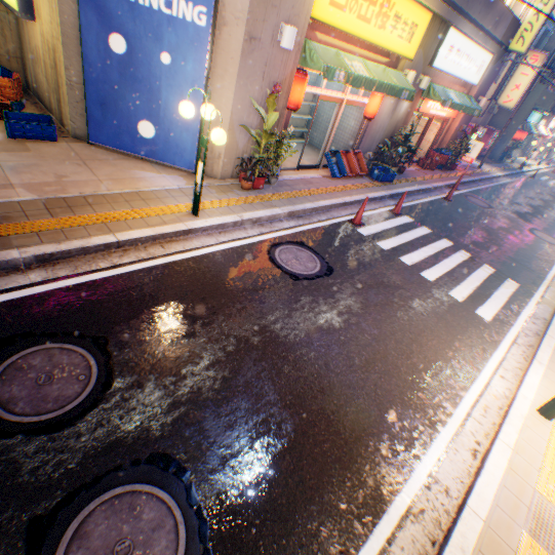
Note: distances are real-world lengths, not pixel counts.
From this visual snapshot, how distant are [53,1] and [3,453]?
28.4ft

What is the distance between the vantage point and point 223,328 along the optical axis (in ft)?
17.0

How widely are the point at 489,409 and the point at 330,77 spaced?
26.8 feet

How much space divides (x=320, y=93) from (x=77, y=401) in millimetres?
9940

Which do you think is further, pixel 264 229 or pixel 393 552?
pixel 264 229

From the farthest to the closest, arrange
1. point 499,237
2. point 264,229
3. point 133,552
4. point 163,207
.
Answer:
point 499,237 → point 264,229 → point 163,207 → point 133,552

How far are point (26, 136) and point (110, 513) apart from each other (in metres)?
8.31

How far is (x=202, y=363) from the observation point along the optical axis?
4591 mm

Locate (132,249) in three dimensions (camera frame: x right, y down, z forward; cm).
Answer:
(-263, -50, 608)

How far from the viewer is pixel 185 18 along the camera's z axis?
6809 millimetres

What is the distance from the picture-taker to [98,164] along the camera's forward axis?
7.85m

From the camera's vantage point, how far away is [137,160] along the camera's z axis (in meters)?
8.59

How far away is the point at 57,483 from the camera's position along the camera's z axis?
3.14 m

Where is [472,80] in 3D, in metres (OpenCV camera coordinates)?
(9.30, -9.37, 15.52)

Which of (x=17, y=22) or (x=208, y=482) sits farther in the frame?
(x=17, y=22)

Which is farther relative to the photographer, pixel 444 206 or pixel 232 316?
pixel 444 206

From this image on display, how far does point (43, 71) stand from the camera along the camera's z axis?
881 centimetres

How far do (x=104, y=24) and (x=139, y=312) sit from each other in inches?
245

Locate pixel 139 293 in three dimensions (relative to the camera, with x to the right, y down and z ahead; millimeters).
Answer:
(-2199, 267, 5297)

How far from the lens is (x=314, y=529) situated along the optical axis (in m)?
3.36

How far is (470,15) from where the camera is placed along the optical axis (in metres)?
12.1

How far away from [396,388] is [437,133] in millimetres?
16802

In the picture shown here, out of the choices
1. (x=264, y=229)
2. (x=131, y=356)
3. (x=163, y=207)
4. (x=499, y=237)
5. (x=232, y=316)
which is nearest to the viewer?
(x=131, y=356)
